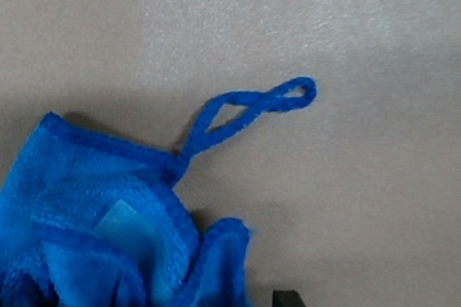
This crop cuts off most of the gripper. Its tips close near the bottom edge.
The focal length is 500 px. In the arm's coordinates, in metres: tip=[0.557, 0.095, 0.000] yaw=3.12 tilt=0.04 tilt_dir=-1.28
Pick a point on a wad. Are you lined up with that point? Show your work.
Wad: at (121, 301)
Going straight down, the gripper lands at: (129, 302)
Offset right in the picture ~ 0.000 m
Offset up in the picture ~ 0.013 m
Picture right, in the arm's axes = (cos(yaw), sin(yaw)) = (cos(3.12), sin(3.12)) = (-1.000, 0.022)
Picture up, in the arm's axes = (-sin(yaw), cos(yaw)) = (-0.022, -1.000)
Move = offset right * picture right + offset up * picture up = 0.000 * (-1.000, 0.022) + 0.013 * (-0.022, -1.000) = (0.000, -0.013) m
New position = tip + move = (0.557, 0.095) + (0.000, -0.013) = (0.557, 0.082) m
Distance to move = sqrt(0.000**2 + (-0.013)**2) = 0.013 m
Lined up (within 0.02 m)? 0.013 < 0.02, so yes
